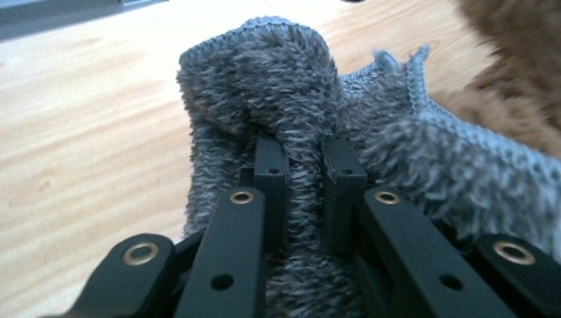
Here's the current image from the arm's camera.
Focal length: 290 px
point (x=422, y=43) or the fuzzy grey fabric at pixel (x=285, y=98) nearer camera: The fuzzy grey fabric at pixel (x=285, y=98).
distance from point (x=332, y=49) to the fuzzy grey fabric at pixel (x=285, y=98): 238 millimeters.
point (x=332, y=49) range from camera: 314 millimeters.
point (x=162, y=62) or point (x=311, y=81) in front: Point (x=311, y=81).
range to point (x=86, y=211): 204 millimeters.
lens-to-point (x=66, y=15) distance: 327 millimeters.
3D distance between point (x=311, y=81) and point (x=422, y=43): 289 millimeters.
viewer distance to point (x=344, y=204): 85 millimeters.
